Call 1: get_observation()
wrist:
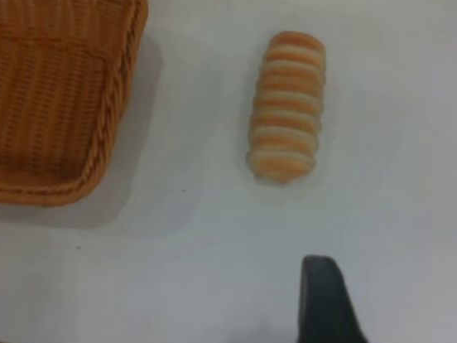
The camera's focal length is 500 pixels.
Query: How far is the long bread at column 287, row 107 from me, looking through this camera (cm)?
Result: 44.1 cm
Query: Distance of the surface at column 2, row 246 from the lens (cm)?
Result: 43.0 cm
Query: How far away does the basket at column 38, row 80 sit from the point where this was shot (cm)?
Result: 47.0 cm
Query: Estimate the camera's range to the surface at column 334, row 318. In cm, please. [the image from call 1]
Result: 9.6 cm
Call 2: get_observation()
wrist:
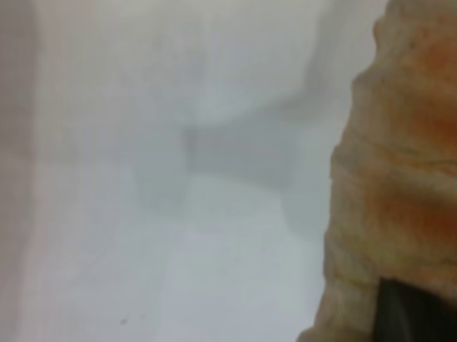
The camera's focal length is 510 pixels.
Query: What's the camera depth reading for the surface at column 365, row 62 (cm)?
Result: 20.2 cm
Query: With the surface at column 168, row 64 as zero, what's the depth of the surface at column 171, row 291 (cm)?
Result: 4.2 cm
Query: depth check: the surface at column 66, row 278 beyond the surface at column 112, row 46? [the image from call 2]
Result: yes
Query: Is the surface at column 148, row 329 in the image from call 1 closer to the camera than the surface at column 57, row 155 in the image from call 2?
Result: no
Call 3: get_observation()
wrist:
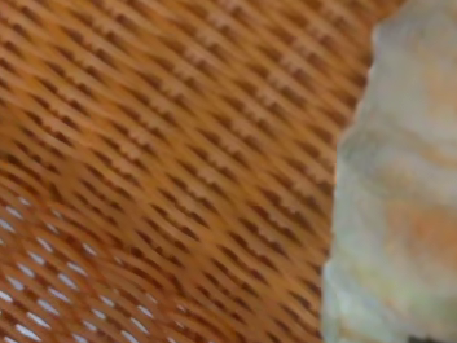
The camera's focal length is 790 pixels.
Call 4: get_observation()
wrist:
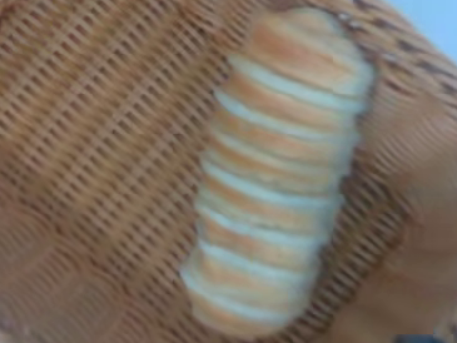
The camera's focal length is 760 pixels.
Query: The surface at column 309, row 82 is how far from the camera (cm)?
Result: 29.9 cm
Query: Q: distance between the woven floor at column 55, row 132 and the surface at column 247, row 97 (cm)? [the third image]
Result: 5.9 cm
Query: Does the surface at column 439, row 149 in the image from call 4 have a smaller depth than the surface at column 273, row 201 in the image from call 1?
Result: yes
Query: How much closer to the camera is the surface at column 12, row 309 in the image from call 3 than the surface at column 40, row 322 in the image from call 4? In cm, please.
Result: 12.1 cm
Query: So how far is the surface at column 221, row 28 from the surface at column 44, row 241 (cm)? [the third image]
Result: 7.9 cm
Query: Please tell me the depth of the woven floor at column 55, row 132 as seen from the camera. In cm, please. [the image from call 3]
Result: 23.1 cm
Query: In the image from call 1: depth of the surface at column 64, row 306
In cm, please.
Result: 41.8 cm
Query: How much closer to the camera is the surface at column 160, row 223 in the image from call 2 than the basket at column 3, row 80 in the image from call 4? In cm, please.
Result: 15.9 cm
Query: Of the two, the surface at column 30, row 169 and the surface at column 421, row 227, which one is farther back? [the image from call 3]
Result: the surface at column 30, row 169
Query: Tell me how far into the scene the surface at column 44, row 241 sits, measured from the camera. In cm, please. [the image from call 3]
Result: 22.5 cm
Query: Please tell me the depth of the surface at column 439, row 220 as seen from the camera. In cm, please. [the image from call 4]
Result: 33.7 cm
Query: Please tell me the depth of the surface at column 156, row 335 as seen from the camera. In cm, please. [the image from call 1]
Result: 41.6 cm
